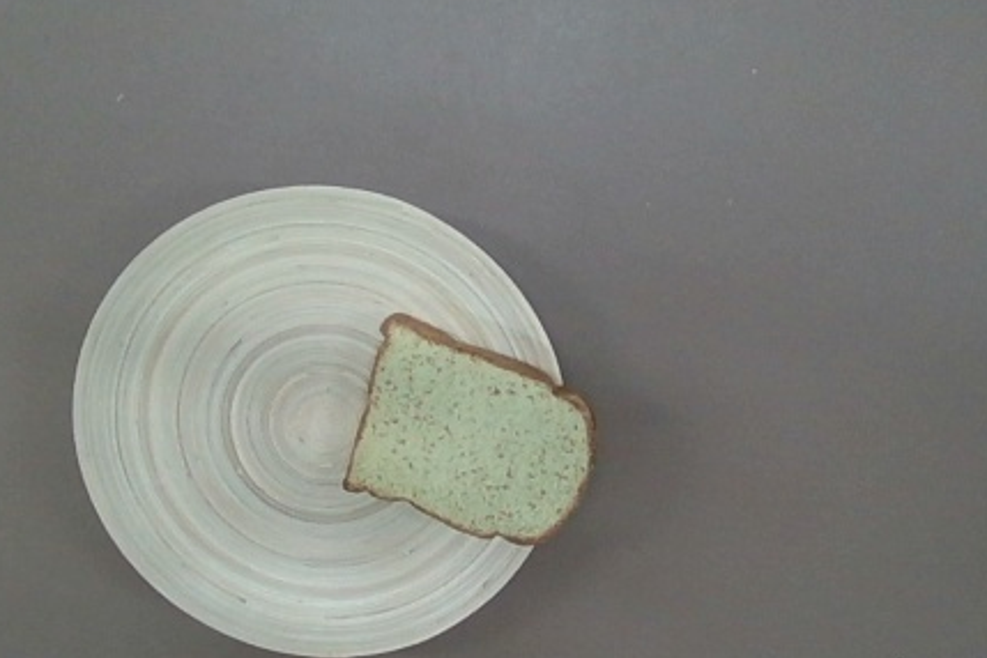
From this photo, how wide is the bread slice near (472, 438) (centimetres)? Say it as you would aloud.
fourteen centimetres
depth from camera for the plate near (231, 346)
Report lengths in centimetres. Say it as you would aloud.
fifty-five centimetres
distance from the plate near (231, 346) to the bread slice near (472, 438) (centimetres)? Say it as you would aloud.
sixteen centimetres
